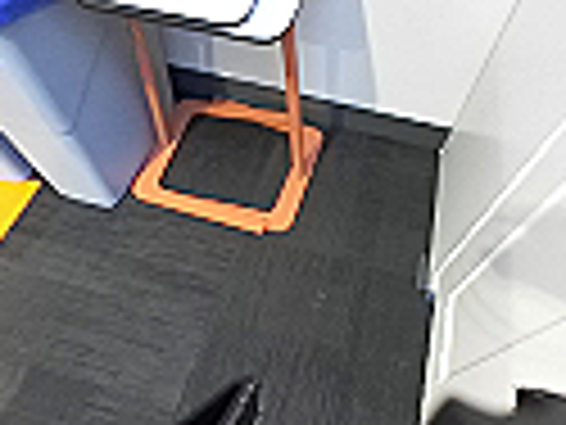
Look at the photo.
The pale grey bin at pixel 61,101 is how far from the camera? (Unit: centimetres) It's roughly 88.9 centimetres from the lens.
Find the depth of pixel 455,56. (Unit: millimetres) Approximately 1132 millimetres.
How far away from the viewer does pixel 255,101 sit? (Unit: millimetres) Roughly 1413 millimetres.
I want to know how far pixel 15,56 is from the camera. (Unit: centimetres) 76.1 centimetres.
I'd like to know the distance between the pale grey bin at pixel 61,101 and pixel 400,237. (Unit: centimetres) I'd say 92.8 centimetres.
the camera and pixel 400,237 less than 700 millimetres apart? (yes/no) No
